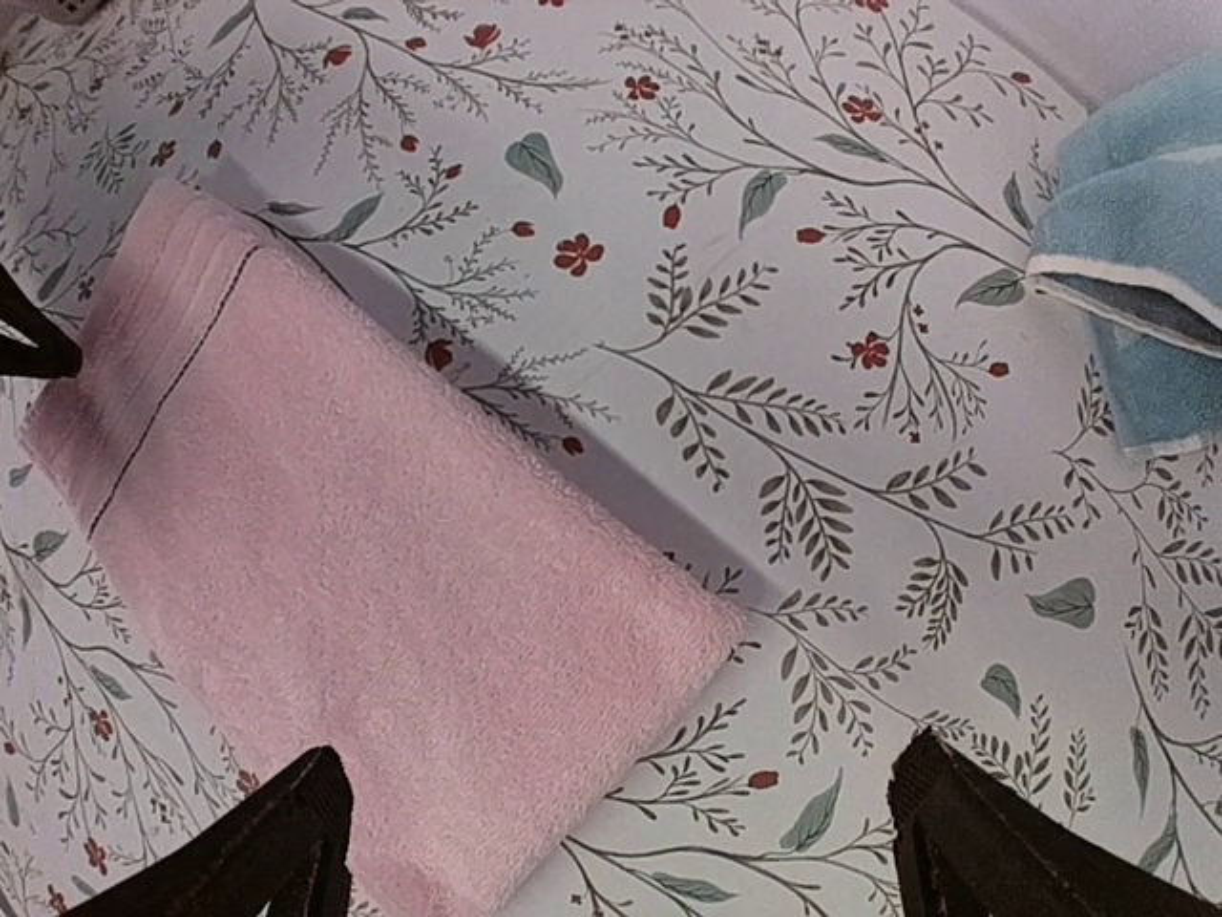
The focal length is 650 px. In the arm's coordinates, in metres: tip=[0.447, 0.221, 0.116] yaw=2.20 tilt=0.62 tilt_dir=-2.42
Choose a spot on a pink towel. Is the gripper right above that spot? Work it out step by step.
Pink towel: pixel (346, 558)
Spot straight below the gripper: (642, 687)
Error right in the image ~ -0.095 m
Error up in the image ~ 0.038 m
Image right, in the arm's axes = (cos(yaw), sin(yaw)) = (cos(2.20), sin(2.20)) = (-0.589, 0.808)
Image up, in the arm's axes = (-sin(yaw), cos(yaw)) = (-0.808, -0.589)
Move = error right * image right + error up * image up = -0.095 * (-0.589, 0.808) + 0.038 * (-0.808, -0.589) = (0.025, -0.099) m
Goal = tip + move = (0.447, 0.221) + (0.025, -0.099) = (0.472, 0.122) m
Distance to move = sqrt(0.025**2 + (-0.099)**2) = 0.102 m
Lined up (within 0.02 m)? 0.102 >= 0.02, so no
